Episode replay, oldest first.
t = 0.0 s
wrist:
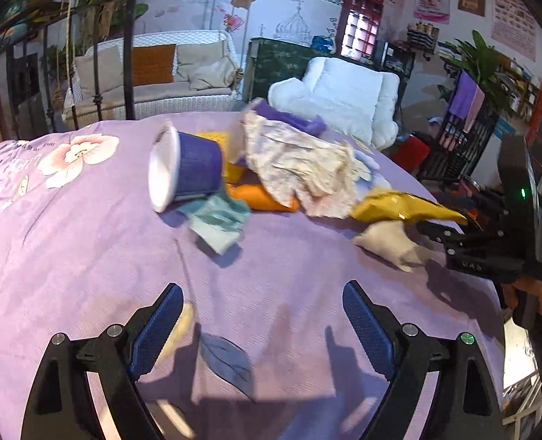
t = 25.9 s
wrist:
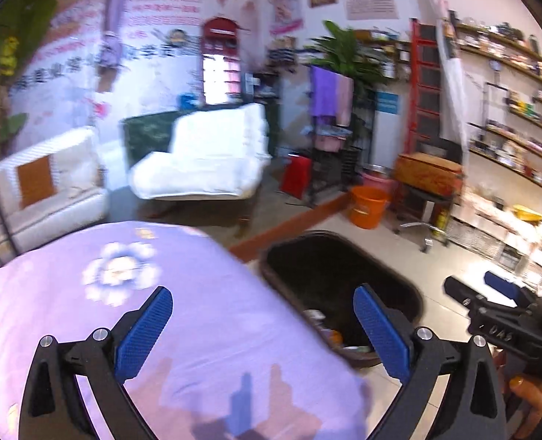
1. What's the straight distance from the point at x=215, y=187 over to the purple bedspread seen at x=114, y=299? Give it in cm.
95.3
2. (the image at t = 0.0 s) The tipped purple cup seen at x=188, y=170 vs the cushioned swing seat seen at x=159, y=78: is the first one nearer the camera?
yes
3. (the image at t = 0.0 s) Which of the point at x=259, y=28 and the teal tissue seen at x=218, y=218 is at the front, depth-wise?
teal tissue seen at x=218, y=218
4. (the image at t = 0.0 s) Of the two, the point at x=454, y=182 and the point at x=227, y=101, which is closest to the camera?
point at x=227, y=101
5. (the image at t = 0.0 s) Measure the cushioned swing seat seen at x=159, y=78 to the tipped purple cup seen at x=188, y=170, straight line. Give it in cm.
158.9
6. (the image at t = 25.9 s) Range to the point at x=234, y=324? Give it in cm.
23.2
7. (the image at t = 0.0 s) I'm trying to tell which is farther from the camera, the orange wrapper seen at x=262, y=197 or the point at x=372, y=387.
orange wrapper seen at x=262, y=197
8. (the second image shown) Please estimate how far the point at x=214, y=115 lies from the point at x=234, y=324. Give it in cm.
187.4
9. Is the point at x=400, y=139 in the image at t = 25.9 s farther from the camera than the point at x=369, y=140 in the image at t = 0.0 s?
yes
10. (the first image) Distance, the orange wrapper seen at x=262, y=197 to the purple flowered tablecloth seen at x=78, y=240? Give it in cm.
19.6
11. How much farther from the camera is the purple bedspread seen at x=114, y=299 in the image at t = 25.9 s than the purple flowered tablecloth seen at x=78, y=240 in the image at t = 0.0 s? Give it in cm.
9.2
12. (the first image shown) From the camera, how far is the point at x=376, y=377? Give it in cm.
12.3
